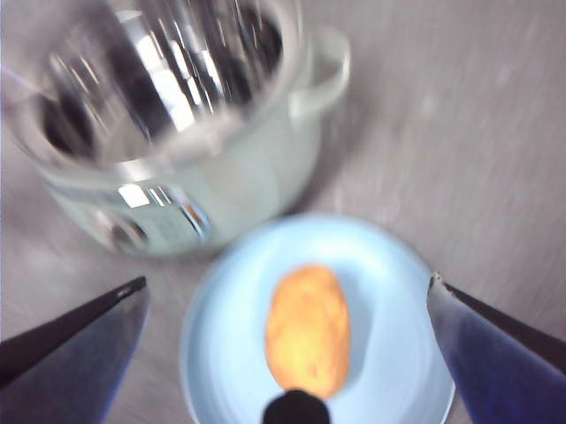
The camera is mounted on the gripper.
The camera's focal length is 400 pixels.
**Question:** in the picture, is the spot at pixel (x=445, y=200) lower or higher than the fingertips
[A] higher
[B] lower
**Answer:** A

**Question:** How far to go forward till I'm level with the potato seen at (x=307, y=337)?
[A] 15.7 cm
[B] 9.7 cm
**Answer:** B

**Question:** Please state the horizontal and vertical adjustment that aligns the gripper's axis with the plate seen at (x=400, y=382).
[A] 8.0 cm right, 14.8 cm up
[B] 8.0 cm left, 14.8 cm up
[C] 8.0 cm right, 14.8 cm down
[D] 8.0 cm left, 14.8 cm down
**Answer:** C

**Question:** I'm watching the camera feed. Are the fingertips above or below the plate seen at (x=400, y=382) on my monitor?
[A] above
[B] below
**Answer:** A

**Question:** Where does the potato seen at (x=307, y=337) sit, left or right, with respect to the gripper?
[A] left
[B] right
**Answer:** B

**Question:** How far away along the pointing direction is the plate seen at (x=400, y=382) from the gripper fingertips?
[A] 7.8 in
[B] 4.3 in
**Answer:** B

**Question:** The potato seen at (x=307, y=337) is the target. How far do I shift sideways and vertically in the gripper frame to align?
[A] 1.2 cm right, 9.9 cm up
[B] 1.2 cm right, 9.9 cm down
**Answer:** B

